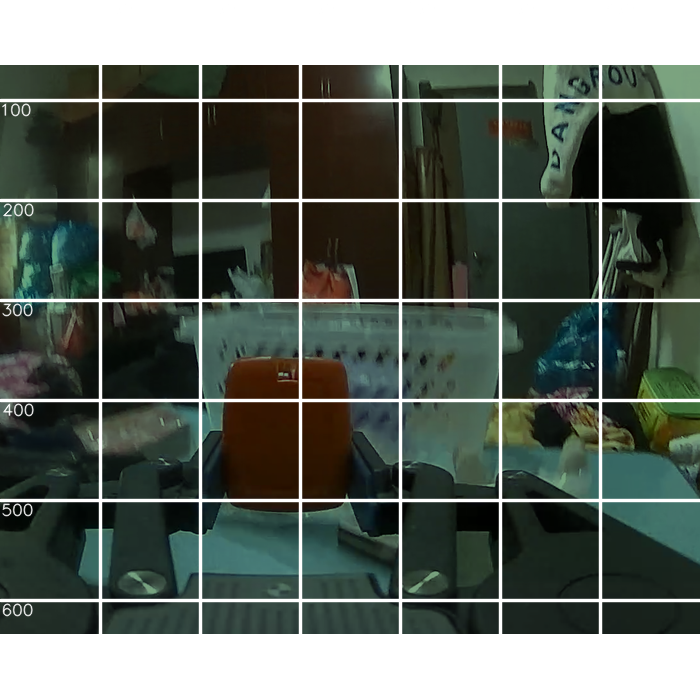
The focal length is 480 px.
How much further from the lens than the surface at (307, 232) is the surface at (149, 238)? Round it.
Approximately 0.5 m.
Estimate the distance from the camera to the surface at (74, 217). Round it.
Approximately 3.0 m.
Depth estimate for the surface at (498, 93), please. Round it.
Approximately 2.6 m.
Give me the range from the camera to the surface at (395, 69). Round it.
Approximately 2.4 m.
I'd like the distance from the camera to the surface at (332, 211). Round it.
Approximately 2.5 m.
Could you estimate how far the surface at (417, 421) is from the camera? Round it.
Approximately 0.3 m.
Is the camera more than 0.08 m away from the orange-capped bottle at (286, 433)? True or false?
True.
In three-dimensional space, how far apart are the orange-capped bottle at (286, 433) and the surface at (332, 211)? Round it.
Approximately 2.5 m.
